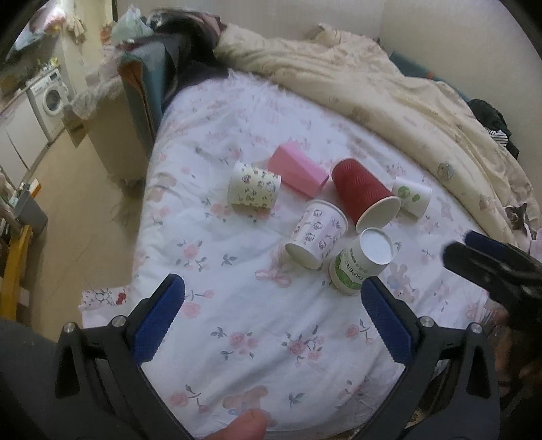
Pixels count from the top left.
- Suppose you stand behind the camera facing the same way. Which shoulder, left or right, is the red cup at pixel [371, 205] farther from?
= left
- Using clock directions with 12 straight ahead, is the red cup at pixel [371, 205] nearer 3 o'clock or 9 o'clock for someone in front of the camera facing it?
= 9 o'clock
